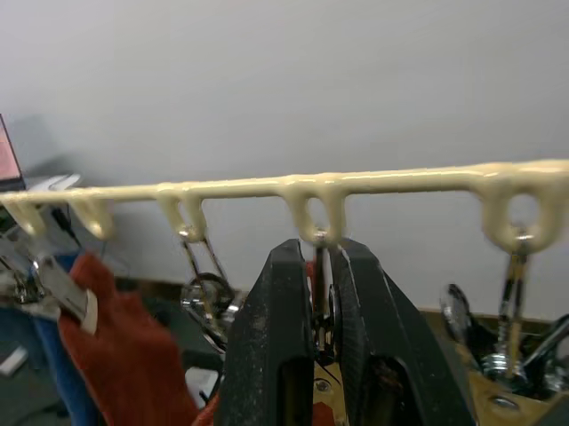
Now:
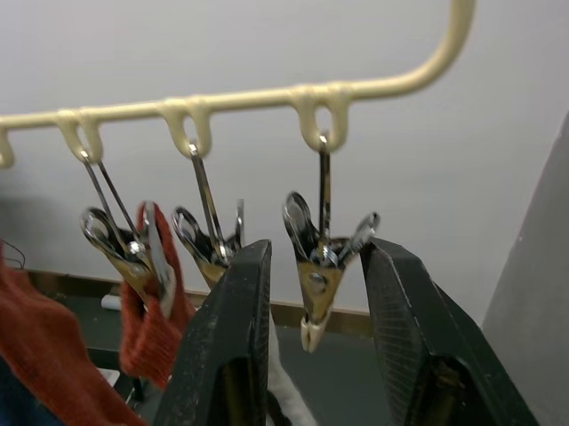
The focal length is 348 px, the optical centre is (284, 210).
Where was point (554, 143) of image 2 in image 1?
out of view
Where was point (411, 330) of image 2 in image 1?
on the gripper
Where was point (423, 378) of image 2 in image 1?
on the gripper
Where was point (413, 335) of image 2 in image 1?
on the gripper
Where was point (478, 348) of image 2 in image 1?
on the gripper
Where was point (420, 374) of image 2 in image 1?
on the gripper
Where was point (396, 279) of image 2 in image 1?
on the gripper
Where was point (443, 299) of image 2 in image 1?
on the gripper
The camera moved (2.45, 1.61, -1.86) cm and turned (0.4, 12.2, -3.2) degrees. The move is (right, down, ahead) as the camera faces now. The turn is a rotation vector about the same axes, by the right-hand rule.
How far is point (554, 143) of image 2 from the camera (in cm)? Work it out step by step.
In image 1: out of view, so can't triangulate
Depth ≈ 73.6 cm
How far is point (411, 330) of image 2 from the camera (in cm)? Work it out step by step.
In image 1: it moves with the camera, so can't triangulate
Depth ≈ 6.6 cm
